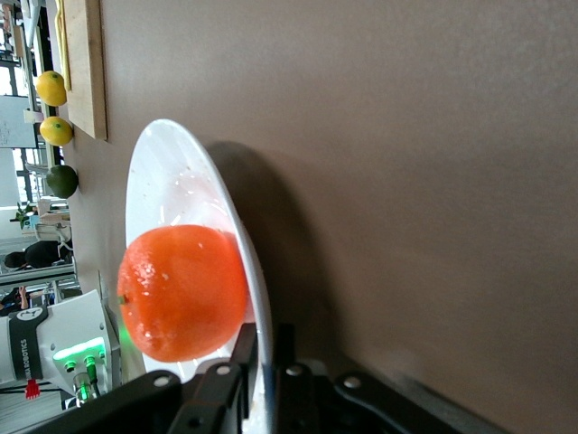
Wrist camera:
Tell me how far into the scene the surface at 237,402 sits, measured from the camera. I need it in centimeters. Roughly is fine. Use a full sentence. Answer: In this image, the depth of the surface at 237,402 is roughly 11 centimeters.
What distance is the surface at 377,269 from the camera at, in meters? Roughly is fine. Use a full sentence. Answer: The depth of the surface at 377,269 is 0.12 meters.
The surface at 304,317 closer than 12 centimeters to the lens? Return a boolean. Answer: False
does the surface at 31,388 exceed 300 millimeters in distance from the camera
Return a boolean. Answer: True
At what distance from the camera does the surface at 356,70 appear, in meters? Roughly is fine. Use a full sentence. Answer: In this image, the depth of the surface at 356,70 is roughly 0.12 meters.
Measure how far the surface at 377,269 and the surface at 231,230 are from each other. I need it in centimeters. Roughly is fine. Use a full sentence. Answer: A straight line from the surface at 377,269 to the surface at 231,230 would be 9 centimeters long.
